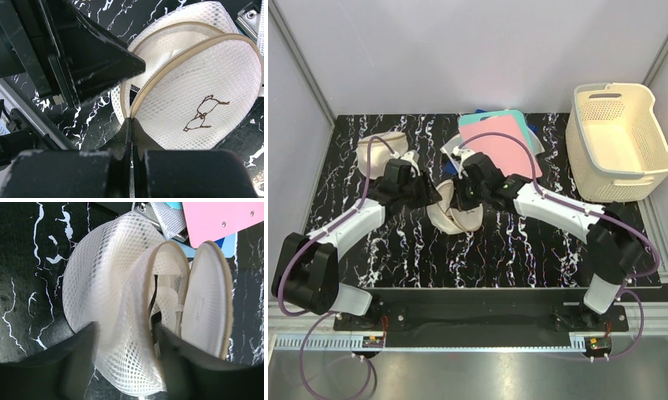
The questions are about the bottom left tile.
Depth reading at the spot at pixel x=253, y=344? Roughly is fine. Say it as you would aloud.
Seventeen inches.
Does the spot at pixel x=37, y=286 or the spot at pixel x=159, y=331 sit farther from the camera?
The spot at pixel x=37, y=286.
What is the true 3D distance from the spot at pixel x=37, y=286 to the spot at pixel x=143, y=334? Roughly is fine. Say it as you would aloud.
Five inches.
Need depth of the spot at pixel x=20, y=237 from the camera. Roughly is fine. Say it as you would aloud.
Seven inches.
